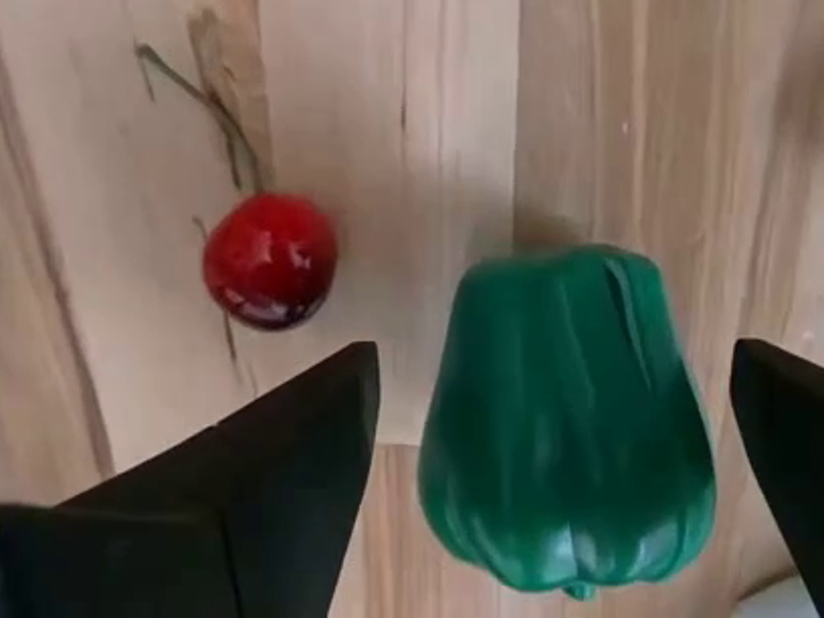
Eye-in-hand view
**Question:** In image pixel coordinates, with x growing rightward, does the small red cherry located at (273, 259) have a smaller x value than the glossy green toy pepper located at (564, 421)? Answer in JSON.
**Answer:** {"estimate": "yes"}

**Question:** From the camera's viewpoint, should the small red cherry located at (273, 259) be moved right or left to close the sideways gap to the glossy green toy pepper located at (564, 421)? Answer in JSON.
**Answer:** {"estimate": "right"}

